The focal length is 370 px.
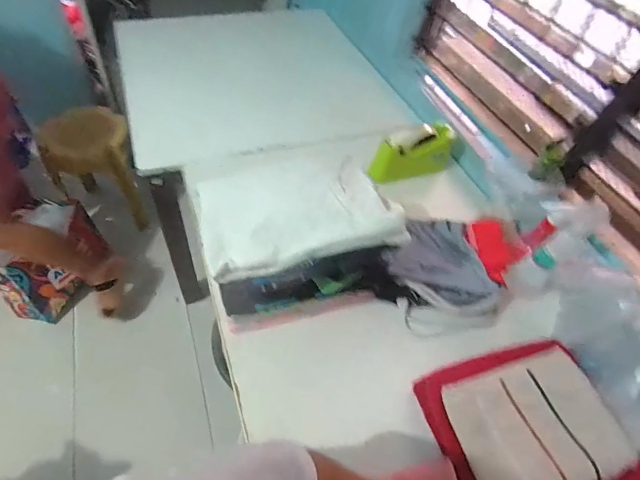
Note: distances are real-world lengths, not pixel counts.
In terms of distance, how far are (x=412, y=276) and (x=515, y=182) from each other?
0.318 metres

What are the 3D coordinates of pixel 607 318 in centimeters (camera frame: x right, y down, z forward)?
(49.3, 13.6, 69.2)

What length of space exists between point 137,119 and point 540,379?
60.86 inches

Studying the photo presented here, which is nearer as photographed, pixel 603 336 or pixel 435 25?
pixel 603 336

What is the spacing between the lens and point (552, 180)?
819mm

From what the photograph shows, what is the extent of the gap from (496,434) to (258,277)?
0.394 m

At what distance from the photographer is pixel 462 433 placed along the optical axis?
1.822 feet

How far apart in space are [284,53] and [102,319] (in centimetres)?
127.1

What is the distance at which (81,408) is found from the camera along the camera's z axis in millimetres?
1154

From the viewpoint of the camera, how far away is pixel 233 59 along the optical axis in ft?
5.033

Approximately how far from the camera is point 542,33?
1.071 m

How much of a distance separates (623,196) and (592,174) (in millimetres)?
71

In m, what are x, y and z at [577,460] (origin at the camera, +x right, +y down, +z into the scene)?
(0.357, 0.309, 0.557)

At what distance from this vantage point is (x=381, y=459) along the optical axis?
0.579 metres

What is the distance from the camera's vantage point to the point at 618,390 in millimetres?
661

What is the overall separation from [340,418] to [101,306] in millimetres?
1055

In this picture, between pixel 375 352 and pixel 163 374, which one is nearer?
pixel 375 352

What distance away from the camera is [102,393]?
119.7cm

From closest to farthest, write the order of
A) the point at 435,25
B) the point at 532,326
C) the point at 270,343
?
the point at 270,343
the point at 532,326
the point at 435,25

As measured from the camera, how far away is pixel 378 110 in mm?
1597

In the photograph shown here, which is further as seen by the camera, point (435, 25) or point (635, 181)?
point (435, 25)

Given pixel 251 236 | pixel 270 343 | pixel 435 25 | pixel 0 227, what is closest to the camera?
pixel 251 236

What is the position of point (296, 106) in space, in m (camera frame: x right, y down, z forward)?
(-0.111, -0.598, 1.663)
